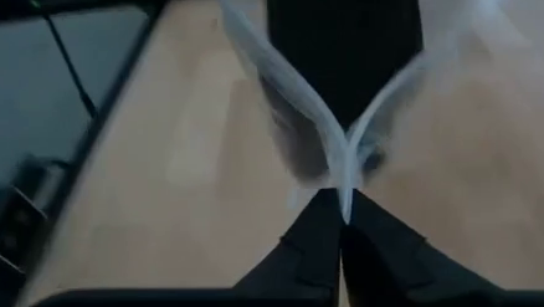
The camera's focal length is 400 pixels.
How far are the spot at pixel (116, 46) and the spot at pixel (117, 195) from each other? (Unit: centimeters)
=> A straight line from the spot at pixel (116, 46) to the spot at pixel (117, 195) would be 26.1 cm long.
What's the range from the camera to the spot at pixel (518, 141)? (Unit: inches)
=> The estimated depth of the spot at pixel (518, 141) from the camera is 11.5 in.
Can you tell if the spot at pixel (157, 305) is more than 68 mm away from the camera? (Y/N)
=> N.
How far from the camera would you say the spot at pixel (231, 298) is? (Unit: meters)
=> The estimated depth of the spot at pixel (231, 298) from the camera is 0.036 m.
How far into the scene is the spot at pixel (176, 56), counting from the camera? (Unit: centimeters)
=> In this image, the depth of the spot at pixel (176, 56) is roughly 46.9 cm.
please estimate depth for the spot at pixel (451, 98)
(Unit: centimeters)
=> Along the camera's viewing axis, the spot at pixel (451, 98) is 34.1 cm out.
